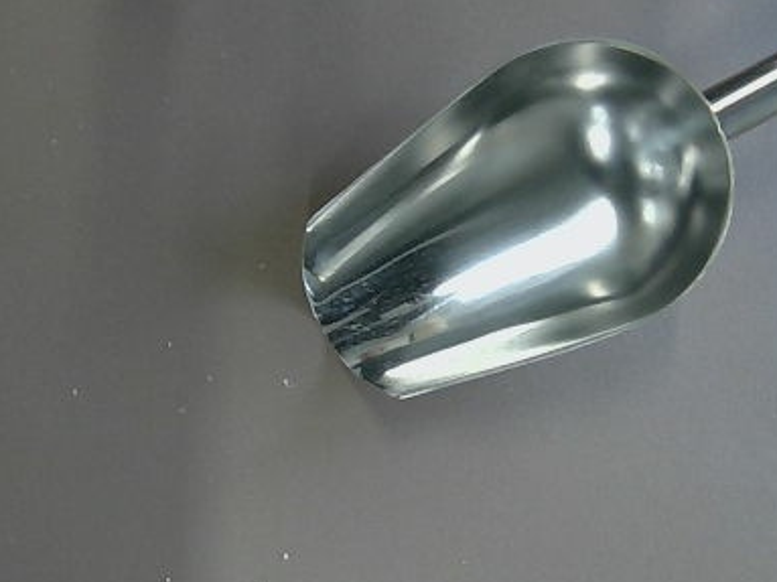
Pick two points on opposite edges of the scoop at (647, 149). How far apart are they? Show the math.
Actual size ≈ 8.3 cm
Endpoints: (574, 43), (716, 248)
Size in the image = √((716 - 574)² + (248 - 43)²) = 249 px
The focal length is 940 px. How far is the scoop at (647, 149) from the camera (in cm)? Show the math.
Distance from the camera = focal length · actual size / size in the image = 940 · 8.3 / 249 = 31.3 cm
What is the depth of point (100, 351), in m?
0.338
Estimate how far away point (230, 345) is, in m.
0.341
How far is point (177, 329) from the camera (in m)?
0.340
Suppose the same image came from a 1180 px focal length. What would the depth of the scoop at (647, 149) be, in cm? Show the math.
Distance from the camera = focal length · actual size / size in the image = 1180 · 8.3 / 249 = 39.3 cm
